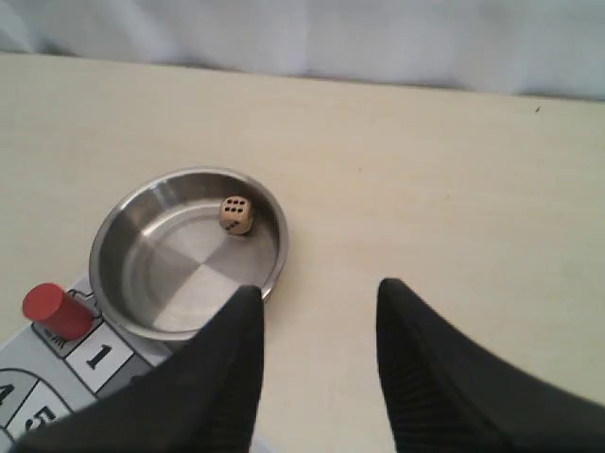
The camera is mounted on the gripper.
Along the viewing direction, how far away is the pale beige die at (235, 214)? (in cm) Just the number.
45.0
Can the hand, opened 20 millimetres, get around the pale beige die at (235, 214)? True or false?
false
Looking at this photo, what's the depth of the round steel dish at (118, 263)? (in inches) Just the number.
17.3
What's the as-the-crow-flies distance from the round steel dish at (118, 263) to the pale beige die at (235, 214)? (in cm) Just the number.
11.8
